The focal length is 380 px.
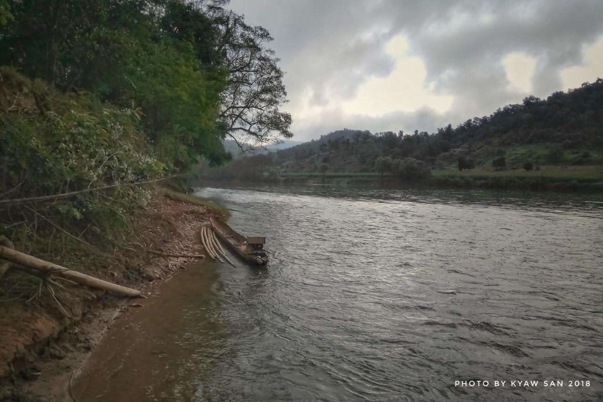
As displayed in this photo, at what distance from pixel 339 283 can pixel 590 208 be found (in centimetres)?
2703

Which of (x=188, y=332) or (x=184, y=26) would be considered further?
(x=184, y=26)

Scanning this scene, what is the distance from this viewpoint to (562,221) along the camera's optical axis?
2234 centimetres

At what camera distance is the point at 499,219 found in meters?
23.5

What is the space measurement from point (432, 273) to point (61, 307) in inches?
392

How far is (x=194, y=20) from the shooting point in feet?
79.9

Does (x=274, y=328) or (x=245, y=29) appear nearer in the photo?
(x=274, y=328)

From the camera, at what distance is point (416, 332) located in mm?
7543

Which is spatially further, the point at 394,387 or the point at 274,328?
the point at 274,328

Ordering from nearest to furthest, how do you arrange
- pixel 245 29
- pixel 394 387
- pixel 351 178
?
pixel 394 387 → pixel 245 29 → pixel 351 178

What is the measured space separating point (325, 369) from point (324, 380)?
30 cm

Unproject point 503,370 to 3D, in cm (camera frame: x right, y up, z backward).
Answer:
(330, -276, -620)

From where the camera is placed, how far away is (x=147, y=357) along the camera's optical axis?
19.7 feet

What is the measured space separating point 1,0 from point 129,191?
15.2 feet

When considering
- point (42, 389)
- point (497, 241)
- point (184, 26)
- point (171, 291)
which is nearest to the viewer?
point (42, 389)

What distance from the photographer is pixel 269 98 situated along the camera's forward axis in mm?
32094

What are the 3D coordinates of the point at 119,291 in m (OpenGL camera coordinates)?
(-3.56, -1.78, -7.45)

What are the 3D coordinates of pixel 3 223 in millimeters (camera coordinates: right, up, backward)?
(-4910, -364, -6242)

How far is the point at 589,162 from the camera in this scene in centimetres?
5819

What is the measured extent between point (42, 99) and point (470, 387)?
33.5ft

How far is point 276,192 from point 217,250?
37.0 metres

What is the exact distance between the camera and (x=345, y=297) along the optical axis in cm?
954

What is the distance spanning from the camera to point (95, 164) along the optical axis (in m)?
8.29
